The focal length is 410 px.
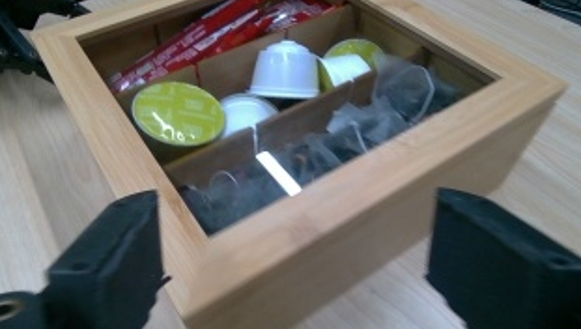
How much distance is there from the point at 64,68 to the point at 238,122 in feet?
0.36

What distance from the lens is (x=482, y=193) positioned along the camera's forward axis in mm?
279

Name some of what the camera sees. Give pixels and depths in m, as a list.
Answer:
- box (350, 214): 0.172 m

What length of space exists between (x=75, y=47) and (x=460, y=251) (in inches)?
10.09

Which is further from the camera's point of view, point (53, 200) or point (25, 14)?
point (25, 14)

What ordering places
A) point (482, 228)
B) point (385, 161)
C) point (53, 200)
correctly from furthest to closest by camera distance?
point (53, 200) → point (385, 161) → point (482, 228)

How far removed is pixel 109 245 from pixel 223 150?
0.14m

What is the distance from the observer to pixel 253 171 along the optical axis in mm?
223

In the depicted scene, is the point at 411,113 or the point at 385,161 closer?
the point at 385,161

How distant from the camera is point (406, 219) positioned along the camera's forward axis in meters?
0.22

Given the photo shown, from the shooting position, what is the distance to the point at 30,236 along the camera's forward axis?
253 mm

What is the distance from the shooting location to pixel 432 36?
0.27 m

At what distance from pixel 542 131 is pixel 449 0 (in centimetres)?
20.4

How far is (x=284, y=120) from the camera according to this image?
0.23 metres

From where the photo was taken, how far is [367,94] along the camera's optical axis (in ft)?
0.84

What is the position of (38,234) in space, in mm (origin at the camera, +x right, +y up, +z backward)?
(-167, -46, -254)

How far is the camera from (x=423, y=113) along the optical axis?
25.0 cm

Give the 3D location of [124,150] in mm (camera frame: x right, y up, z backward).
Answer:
(-82, 7, -194)
